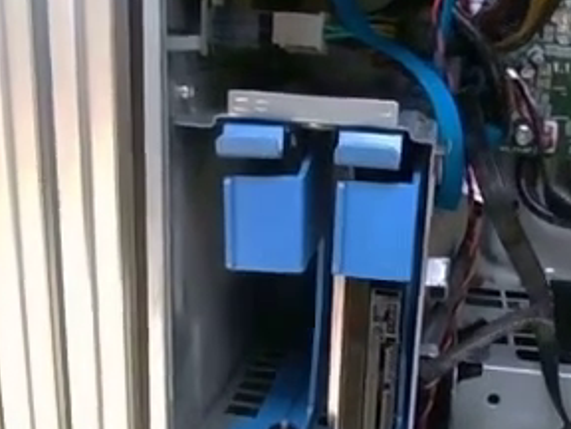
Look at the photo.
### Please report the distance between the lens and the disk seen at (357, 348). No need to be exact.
220 mm

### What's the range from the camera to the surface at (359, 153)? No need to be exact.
196 mm

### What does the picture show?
The picture shows the inside of a computer case, with blue plastic drive caddies in a metal bay next to cables and a circuit board.

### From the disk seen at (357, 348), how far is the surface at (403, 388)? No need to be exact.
18 mm

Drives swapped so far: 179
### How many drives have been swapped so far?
So far, 179 drives have been swapped.

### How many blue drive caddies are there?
There are two blue drive caddies.

